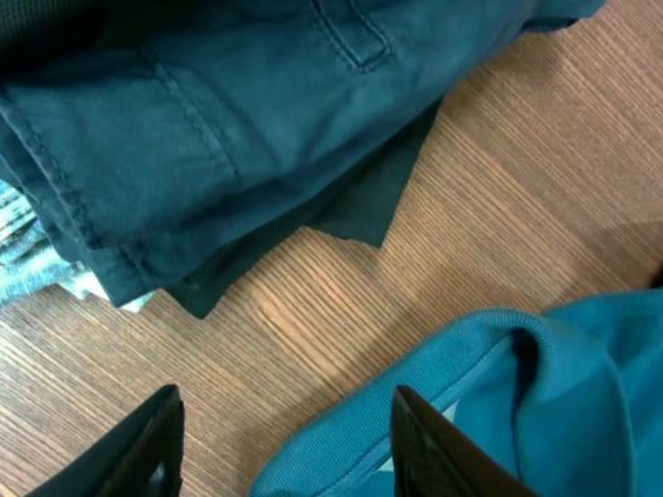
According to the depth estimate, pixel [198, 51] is 11.8 cm from the camera.
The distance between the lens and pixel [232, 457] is 19.7 cm.
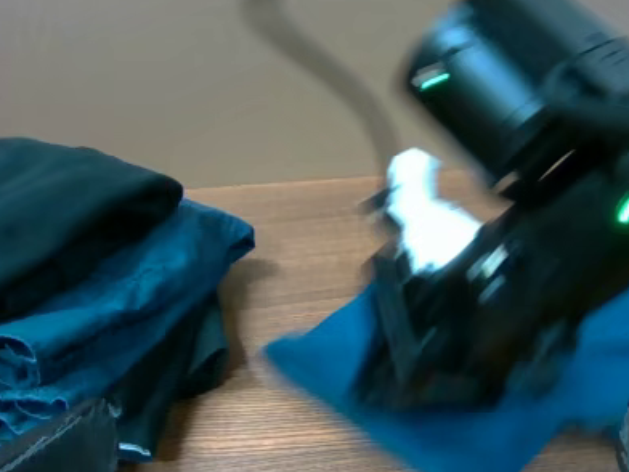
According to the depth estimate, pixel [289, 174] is 62.5 cm from the camera.
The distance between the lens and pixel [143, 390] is 29.7 cm.
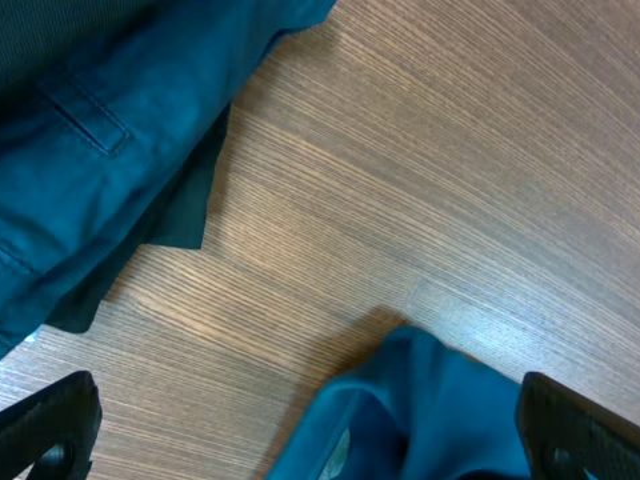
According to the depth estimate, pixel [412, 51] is 27.1 cm from the camera.
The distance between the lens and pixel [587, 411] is 7.4 cm.
